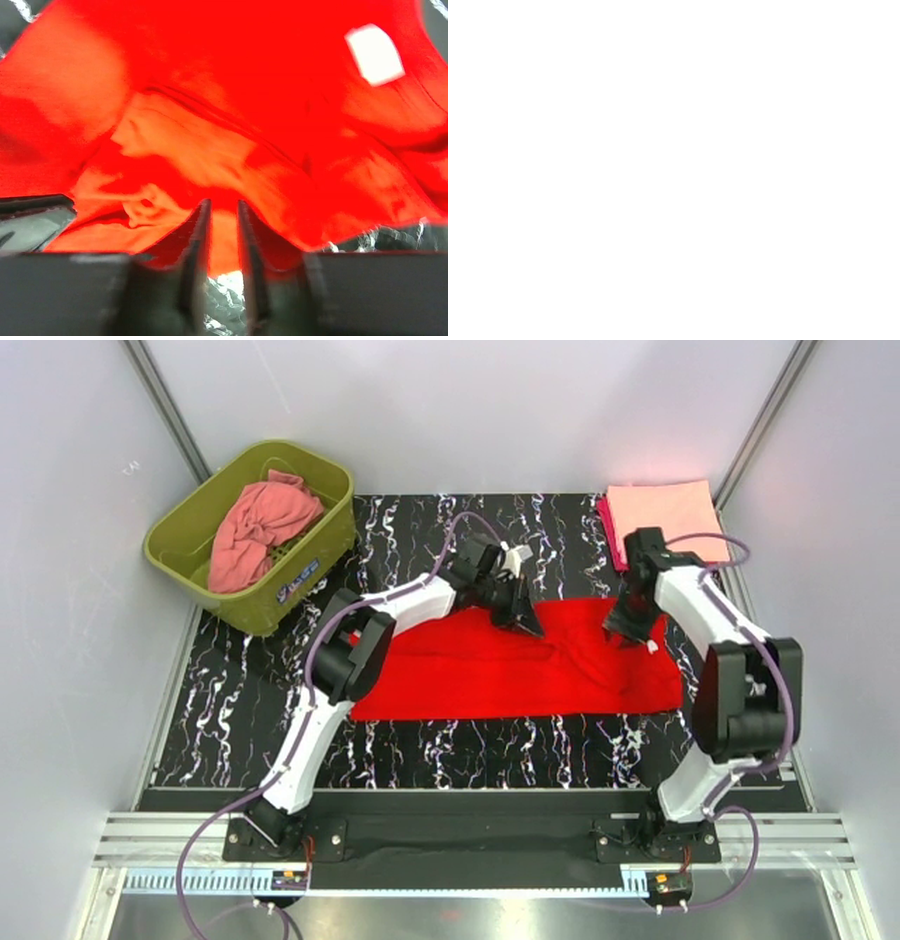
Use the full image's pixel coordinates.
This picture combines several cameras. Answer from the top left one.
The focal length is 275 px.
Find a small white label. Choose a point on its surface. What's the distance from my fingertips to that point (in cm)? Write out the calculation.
Where the fingertips would meet: pixel (223, 206), depth ≈ 14.9 cm
Small white label: pixel (374, 55), depth ≈ 14.9 cm
Ahead = object depth - fingertip depth = 14.9 - 14.9 = 0.0 cm
Right of the fingertips ≈ 8.3 cm
Down from the fingertips ≈ -8.3 cm
Straight-line distance = √(ahead² + right² + down²) = √(0.0² + 8.3² + (-8.3)²) = 11.7 cm
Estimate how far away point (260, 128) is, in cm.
17.8
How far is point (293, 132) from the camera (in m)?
0.180
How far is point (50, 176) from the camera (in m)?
0.222
